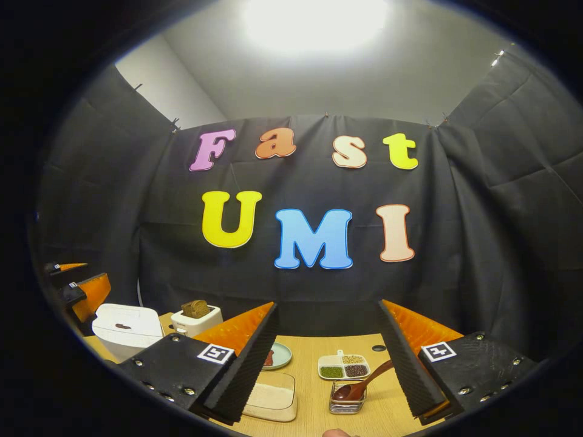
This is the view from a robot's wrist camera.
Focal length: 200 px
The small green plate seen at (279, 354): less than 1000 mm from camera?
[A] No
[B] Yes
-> [B]
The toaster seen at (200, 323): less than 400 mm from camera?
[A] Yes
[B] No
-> [B]
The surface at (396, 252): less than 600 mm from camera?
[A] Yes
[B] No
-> [B]
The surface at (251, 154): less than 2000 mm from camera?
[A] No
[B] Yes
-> [B]
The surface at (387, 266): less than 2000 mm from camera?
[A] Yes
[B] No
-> [A]
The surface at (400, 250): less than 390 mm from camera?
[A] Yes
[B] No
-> [B]
